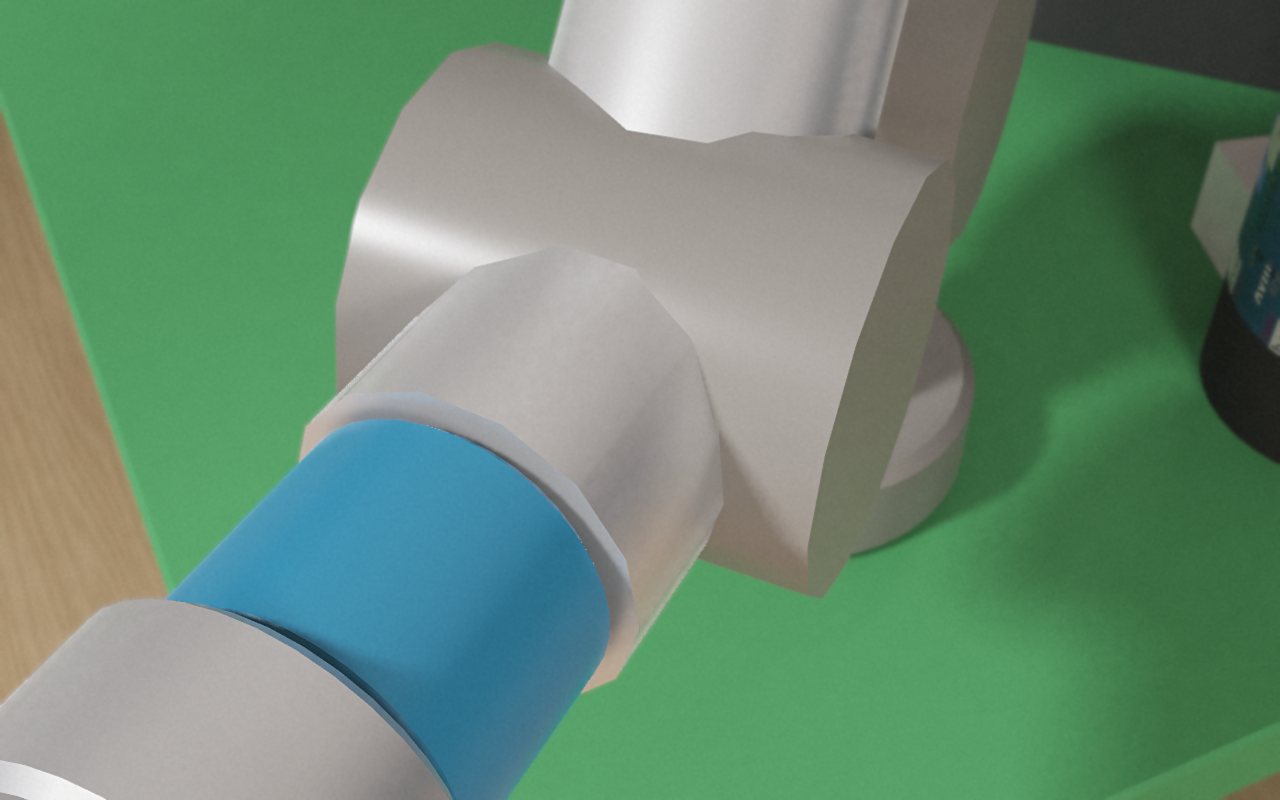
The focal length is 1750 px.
Let me know the depth of the surface at (477, 50). I need it in millimeters. 321 mm.
Let me know the depth of the surface at (1252, 9). I need it in millimeters. 665 mm.
Let me know the depth of the surface at (977, 174). I need it in millimeters. 456 mm.
Let me know the depth of the surface at (1177, 301). I need it in millimeters. 602 mm.
Let me know the depth of the surface at (479, 241). I need it in millimeters. 292 mm.
Let me know the depth of the surface at (289, 530). I need it in millimeters. 243 mm.
how far away is the surface at (965, 146) from the camera in this shot
I need it in millimeters. 421 mm.
From the surface at (977, 174), how far is the surface at (479, 241) (millimeters)? 203 mm.
